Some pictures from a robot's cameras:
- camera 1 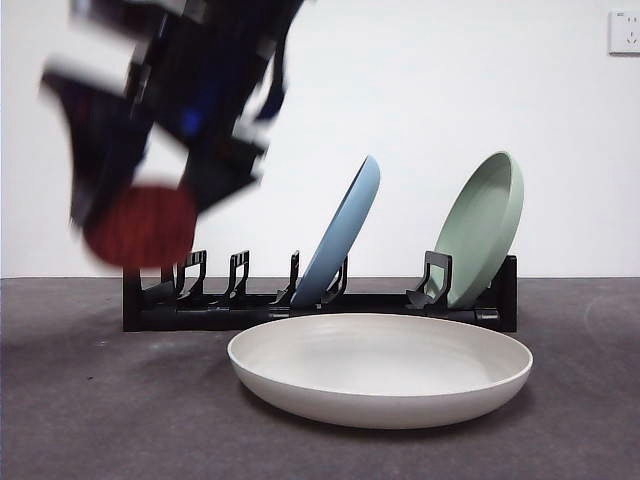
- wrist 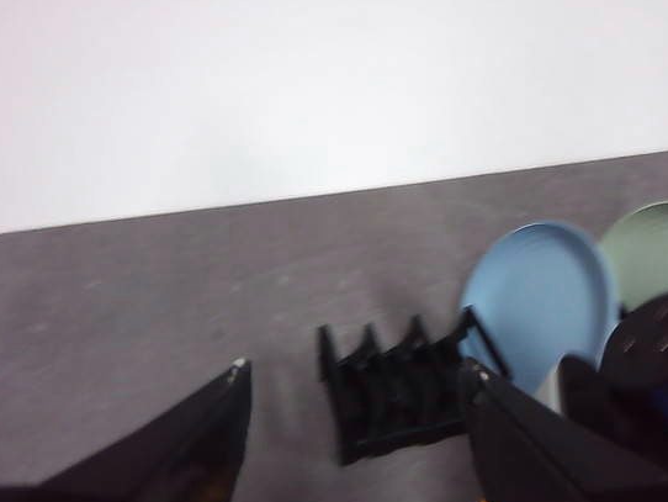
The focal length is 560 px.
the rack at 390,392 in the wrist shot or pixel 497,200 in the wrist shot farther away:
pixel 497,200 in the wrist shot
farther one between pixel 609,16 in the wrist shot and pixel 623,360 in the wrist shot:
pixel 609,16 in the wrist shot
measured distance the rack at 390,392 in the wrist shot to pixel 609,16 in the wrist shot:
27.7 inches
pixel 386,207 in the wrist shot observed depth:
35.1 inches
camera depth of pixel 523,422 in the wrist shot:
3.8 inches
